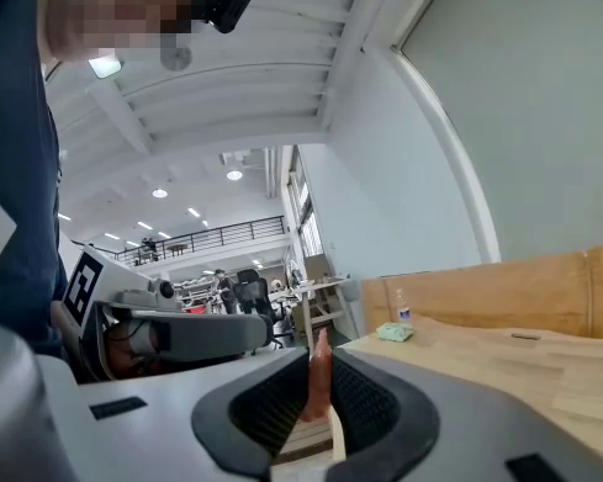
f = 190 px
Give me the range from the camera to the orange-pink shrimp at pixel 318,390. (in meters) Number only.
0.09
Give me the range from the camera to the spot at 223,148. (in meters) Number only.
1.99
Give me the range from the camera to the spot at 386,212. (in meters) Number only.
1.35
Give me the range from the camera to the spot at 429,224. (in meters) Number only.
0.94
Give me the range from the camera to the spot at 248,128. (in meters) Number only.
1.98
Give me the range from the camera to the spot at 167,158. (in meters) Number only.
1.84
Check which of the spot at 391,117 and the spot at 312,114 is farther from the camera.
spot at 312,114
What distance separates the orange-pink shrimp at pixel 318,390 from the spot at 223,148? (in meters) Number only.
2.40
